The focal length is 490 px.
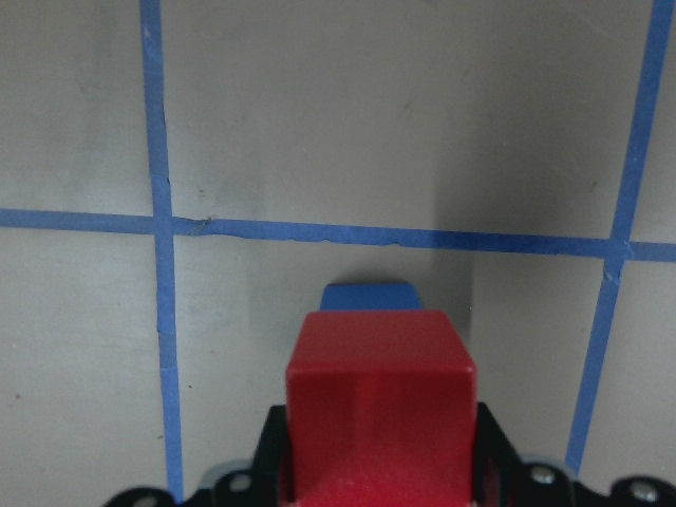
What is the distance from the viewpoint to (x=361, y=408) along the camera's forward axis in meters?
0.137

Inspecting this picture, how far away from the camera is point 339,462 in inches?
5.43

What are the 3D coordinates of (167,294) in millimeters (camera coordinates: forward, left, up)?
(269, 94, -22)

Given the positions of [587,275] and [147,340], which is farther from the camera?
[147,340]

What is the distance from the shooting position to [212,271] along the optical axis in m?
0.264

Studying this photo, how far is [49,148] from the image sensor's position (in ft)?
0.819

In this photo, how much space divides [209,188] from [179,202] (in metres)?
0.018

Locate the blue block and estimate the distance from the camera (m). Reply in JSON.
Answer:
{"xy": [367, 297], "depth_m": 0.245}

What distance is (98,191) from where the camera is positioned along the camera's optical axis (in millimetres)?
255

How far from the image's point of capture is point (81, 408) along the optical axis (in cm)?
29.0

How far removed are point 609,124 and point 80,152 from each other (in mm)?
262

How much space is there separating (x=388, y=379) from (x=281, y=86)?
15.9cm

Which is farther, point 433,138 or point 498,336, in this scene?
point 498,336

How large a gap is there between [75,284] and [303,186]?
0.138 metres

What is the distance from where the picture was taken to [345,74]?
23.5 centimetres

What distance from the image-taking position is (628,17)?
0.223 meters

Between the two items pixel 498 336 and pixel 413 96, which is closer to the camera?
pixel 413 96

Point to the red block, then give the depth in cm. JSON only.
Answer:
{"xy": [380, 406], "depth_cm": 13.7}

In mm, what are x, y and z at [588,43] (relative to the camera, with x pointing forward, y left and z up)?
(227, -115, 97)
